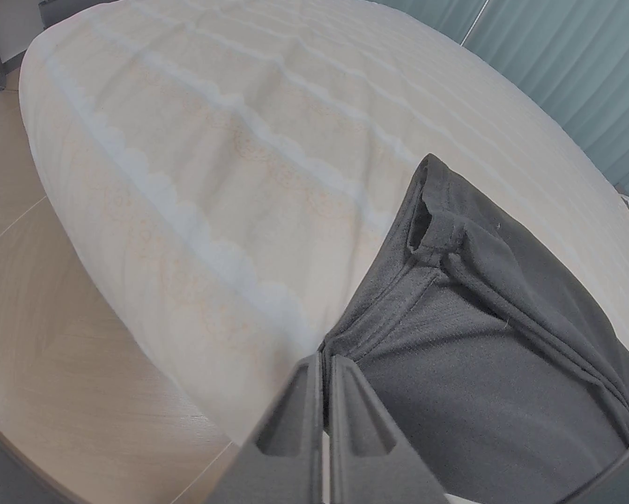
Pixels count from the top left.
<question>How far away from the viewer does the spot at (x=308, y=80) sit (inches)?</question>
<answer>Around 7.4 inches.</answer>
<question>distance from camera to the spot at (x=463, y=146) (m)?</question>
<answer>Around 0.210 meters.</answer>
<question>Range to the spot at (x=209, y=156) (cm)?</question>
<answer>Around 12.3 centimeters.</answer>
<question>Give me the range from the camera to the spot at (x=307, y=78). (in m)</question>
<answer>Around 0.189 meters.</answer>
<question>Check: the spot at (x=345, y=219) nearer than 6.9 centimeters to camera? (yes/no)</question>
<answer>No.</answer>
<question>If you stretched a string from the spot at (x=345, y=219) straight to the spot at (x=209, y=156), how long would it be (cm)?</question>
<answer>Around 8.3 centimeters.</answer>
